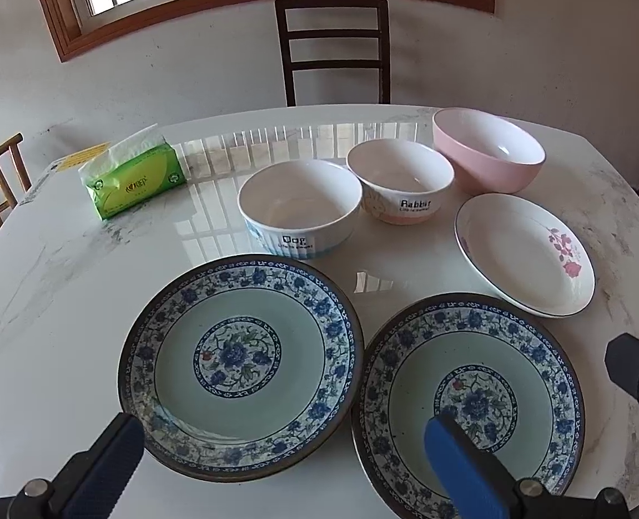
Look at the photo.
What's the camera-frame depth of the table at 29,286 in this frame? 13.3 inches
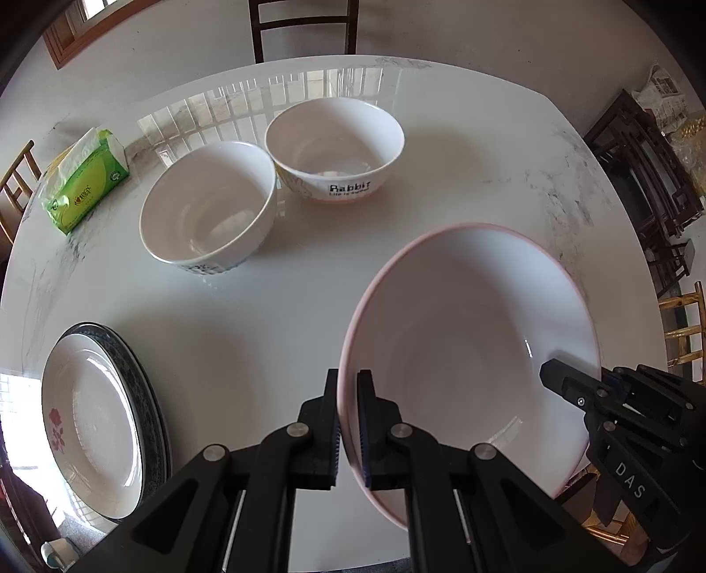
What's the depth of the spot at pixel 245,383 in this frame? 7.6 inches
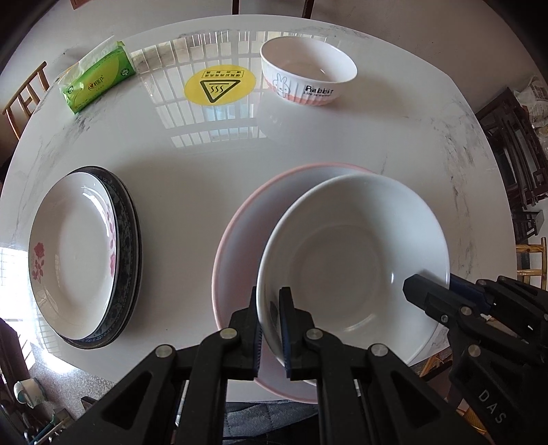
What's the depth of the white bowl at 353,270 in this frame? 5.8 inches
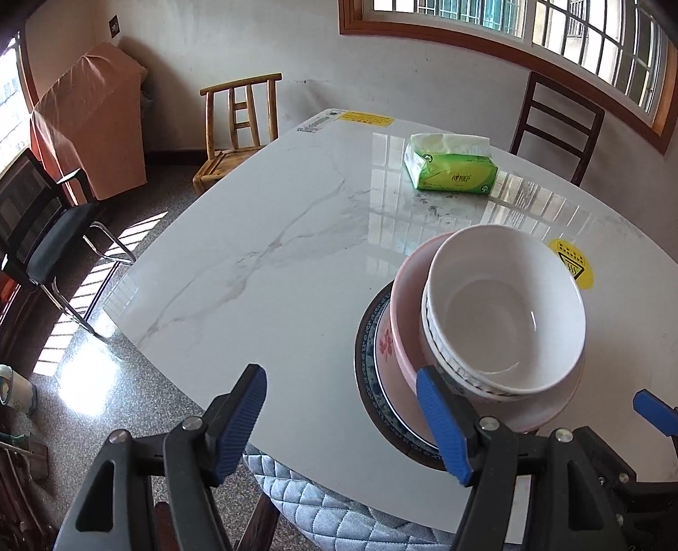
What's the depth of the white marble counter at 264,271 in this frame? 12.5 inches
